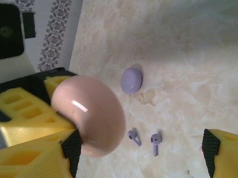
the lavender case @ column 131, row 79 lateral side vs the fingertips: left
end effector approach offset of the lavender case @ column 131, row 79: 0.211 m
